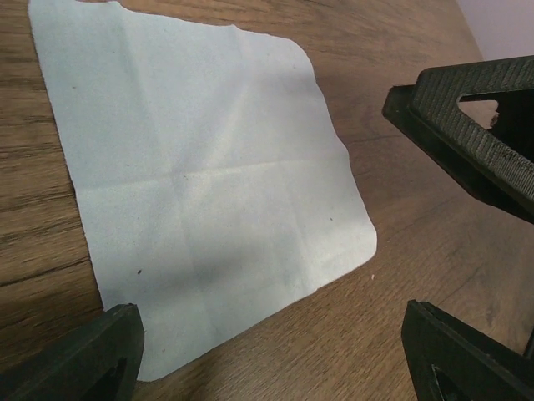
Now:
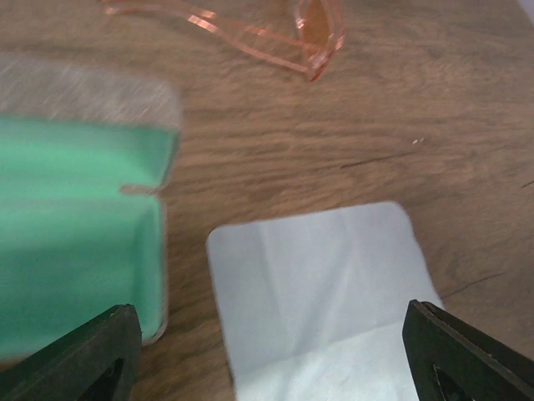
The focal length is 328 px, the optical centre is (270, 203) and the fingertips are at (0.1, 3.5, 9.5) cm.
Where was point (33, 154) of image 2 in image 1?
out of view
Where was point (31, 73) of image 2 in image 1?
out of view
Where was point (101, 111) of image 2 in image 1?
out of view
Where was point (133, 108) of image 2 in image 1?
out of view
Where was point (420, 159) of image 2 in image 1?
[337, 15]
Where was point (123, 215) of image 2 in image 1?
out of view
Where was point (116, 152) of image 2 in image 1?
out of view
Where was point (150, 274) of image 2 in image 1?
out of view
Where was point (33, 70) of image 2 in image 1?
out of view
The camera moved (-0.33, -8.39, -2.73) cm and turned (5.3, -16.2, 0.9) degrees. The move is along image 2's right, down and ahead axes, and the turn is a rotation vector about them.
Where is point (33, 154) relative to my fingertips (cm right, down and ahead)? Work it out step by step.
In image 1: out of view, so can't triangulate
Estimated depth: about 13.1 cm
Right of the camera = (x - centre x) * depth / focal length = (33 - 270) * 13.1 / 328 = -9.5 cm
Down from the camera = (y - centre y) * depth / focal length = (154 - 203) * 13.1 / 328 = -2.0 cm
Offset = (right, down, depth) - fingertips = (-9.5, -2.0, 13.1) - (0.1, 3.5, 9.5) = (-9.6, -5.5, 3.6) cm
Would closing now pinch that exact spot? no
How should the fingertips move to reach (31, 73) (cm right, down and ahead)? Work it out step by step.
In image 1: out of view, so can't triangulate
Estimated depth: about 8.6 cm
Right of the camera = (x - centre x) * depth / focal length = (31 - 270) * 8.6 / 328 = -6.3 cm
Down from the camera = (y - centre y) * depth / focal length = (73 - 203) * 8.6 / 328 = -3.4 cm
Offset = (right, down, depth) - fingertips = (-6.3, -3.4, 8.6) - (0.1, 3.5, 9.5) = (-6.4, -6.9, -0.9) cm
Would closing now pinch that exact spot? no
